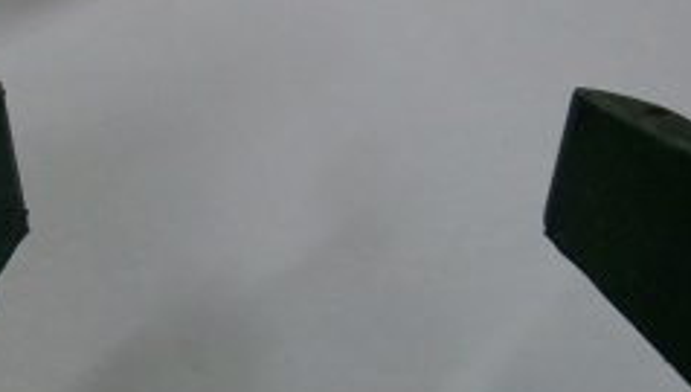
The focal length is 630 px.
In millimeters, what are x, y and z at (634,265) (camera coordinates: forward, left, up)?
(89, -37, -9)

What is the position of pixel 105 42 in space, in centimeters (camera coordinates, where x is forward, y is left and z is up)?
(17.8, 7.1, 4.6)

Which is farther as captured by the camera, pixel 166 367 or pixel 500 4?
pixel 500 4

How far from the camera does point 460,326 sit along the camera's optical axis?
153 mm

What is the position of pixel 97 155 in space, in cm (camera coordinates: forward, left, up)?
(15.8, 6.5, 1.1)

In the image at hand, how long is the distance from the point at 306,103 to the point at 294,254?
48 millimetres

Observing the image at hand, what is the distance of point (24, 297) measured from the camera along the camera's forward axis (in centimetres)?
13.5

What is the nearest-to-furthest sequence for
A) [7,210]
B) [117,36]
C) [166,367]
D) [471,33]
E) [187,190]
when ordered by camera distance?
[7,210] < [166,367] < [187,190] < [117,36] < [471,33]

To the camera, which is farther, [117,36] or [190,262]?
[117,36]

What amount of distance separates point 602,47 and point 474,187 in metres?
0.08

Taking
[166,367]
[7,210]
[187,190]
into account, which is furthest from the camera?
[187,190]

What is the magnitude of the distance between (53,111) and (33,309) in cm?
5.7

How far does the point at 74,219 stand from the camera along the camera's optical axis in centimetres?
14.7

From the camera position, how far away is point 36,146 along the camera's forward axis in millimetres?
156

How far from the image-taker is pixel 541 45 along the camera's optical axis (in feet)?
0.69

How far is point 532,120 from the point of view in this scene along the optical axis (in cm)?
19.1

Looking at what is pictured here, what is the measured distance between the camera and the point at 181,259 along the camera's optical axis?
0.15 meters

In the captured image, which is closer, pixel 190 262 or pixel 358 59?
pixel 190 262

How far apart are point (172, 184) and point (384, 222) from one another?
55 mm

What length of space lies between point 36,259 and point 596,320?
134 millimetres

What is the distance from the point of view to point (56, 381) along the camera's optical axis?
5.02 inches

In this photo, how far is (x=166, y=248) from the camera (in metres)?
0.15

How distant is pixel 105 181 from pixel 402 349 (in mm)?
83
